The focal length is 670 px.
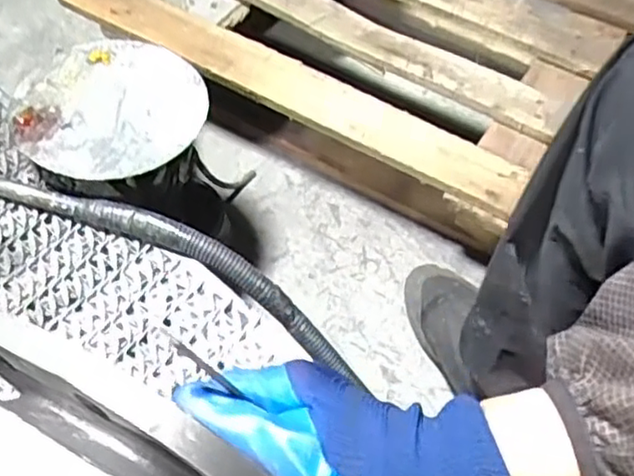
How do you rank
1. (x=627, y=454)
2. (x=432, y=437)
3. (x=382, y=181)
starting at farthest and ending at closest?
(x=382, y=181), (x=432, y=437), (x=627, y=454)

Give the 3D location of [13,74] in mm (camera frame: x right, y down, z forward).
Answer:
(-415, -224, 923)

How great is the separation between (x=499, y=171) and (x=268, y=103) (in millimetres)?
272

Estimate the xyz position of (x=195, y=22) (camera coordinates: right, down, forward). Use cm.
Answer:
(-14.6, -26.0, 81.1)

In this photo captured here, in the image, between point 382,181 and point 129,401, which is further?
point 382,181

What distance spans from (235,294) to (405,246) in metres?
0.33

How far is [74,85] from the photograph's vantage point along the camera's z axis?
603 mm

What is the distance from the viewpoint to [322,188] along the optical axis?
868 millimetres

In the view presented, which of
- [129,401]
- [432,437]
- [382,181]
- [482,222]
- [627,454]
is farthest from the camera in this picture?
[382,181]

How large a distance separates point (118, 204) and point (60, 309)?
0.10 metres

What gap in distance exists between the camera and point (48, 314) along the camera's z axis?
0.53m

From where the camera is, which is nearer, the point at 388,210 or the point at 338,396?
the point at 338,396

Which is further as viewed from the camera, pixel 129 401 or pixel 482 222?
pixel 482 222

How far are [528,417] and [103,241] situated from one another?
39.2 centimetres

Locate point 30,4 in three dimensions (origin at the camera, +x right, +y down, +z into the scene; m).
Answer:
(-0.424, -0.345, 0.998)

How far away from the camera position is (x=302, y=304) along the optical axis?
777 mm

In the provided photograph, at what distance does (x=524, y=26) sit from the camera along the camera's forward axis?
0.86 metres

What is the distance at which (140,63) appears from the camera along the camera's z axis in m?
0.63

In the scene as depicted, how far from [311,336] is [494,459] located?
0.30m

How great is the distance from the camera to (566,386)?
296mm

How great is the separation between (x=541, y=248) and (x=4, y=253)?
0.43m

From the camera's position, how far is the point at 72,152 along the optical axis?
55.9 cm

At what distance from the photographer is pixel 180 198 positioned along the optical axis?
72.0 cm
